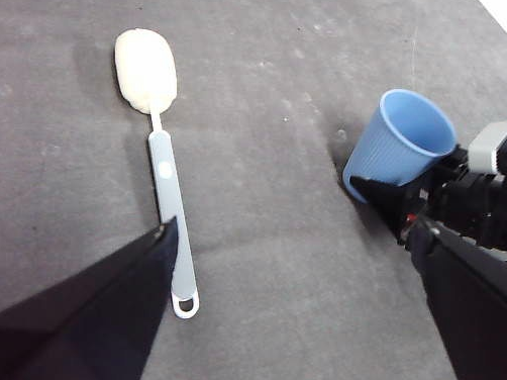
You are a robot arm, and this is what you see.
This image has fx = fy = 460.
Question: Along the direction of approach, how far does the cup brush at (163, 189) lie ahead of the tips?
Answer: around 23.5 cm

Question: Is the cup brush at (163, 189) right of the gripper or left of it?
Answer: left

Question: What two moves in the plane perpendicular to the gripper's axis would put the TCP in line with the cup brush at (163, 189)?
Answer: left by 11.3 cm and down by 10.3 cm

